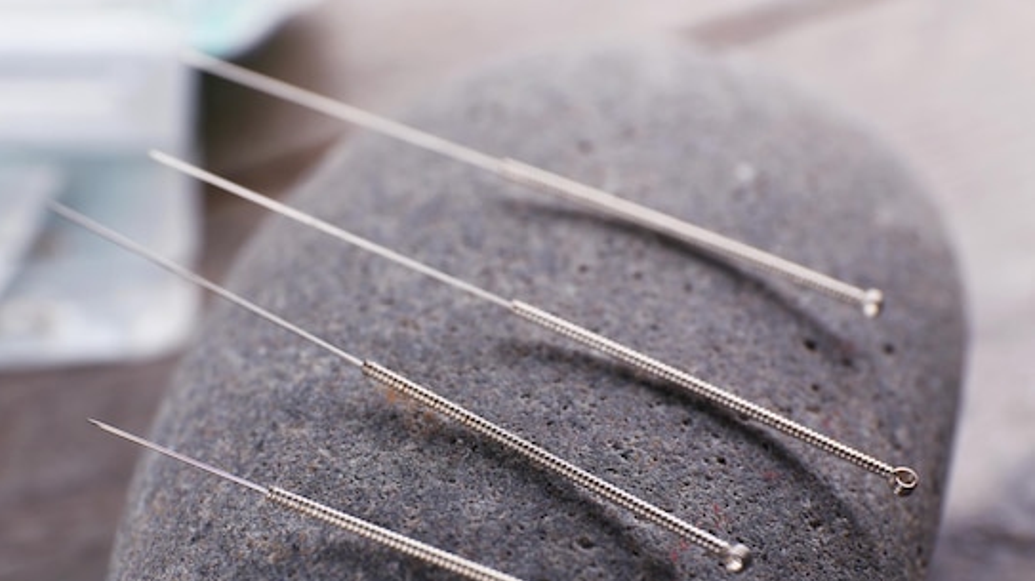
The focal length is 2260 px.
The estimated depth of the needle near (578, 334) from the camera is 144 mm.
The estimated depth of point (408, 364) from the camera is 146 mm.
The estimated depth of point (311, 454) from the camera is 142 mm.
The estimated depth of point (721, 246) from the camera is 153 mm.
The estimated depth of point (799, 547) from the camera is 139 mm.
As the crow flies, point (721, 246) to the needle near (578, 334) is 15 mm.
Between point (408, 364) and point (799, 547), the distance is 27 mm.
